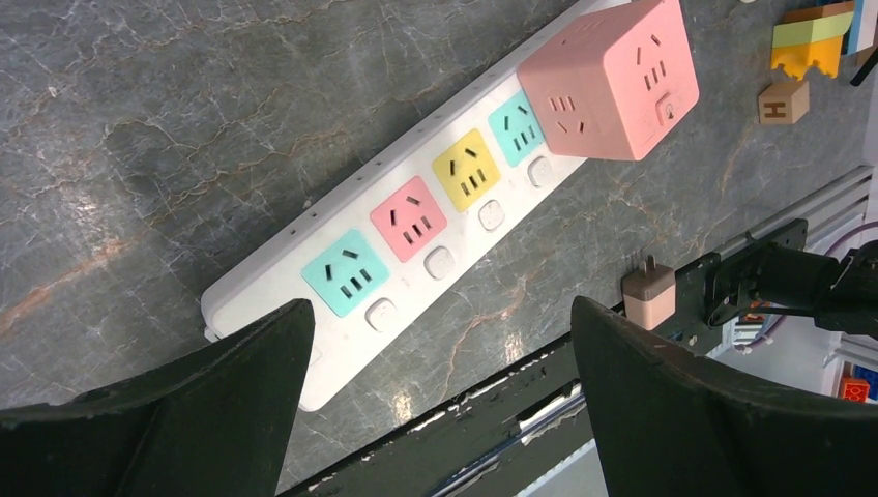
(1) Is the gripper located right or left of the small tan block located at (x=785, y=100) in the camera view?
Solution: left
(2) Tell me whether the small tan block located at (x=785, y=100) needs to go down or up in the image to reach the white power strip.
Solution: down
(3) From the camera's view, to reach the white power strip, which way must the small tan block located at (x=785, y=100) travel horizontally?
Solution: left
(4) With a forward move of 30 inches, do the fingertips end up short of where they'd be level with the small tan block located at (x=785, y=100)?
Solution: No
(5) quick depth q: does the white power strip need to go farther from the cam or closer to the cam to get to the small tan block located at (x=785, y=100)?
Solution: farther
